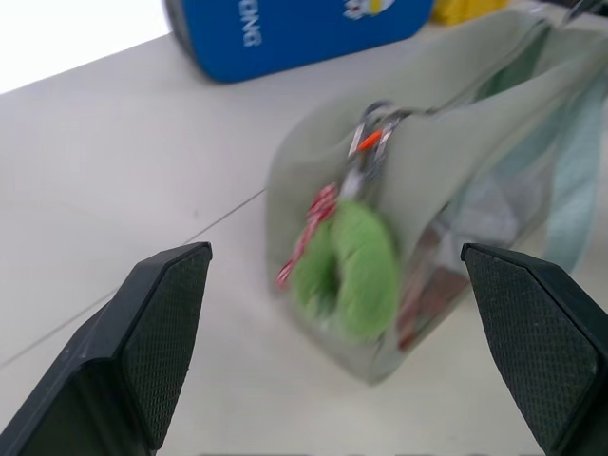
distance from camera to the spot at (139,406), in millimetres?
62 millimetres

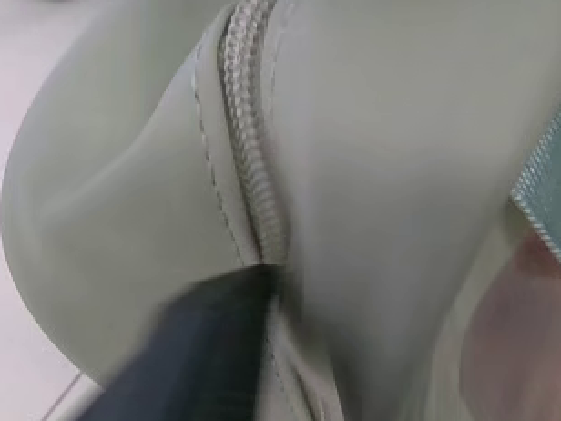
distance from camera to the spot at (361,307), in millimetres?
87 millimetres

